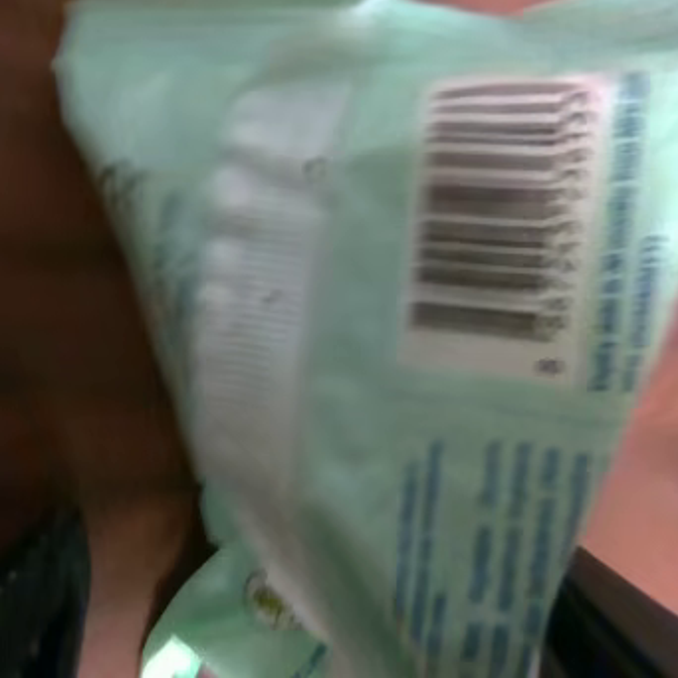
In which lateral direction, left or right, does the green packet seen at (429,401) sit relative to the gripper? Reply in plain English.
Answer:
Looks like right.
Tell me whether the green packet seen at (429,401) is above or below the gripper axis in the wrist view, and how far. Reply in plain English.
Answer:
Should be 3.6 centimeters up.
